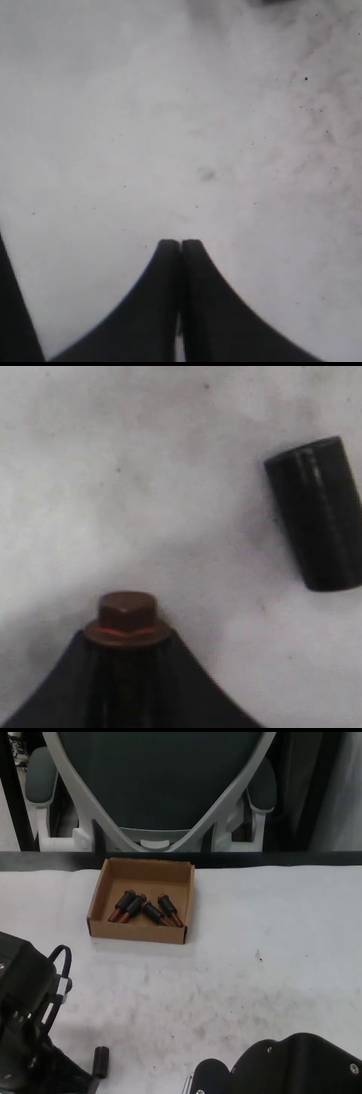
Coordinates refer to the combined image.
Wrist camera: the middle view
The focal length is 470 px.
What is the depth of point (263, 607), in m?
0.116
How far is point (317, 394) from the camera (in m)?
0.110
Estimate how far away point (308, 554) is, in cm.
10.4
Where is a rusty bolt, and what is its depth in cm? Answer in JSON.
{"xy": [126, 617], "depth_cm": 10.7}
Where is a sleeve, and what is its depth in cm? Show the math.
Location: (324, 513)
Opposite edges: (300, 446), (346, 589)
Span in pixels = sqrt((346 - 300)^2 + (589 - 446)^2) = 150 px
Actual span ≈ 3.2 cm
Distance from the camera = focal length * actual span / span in pixels = 470 * 3.2 / 150 = 10.0 cm
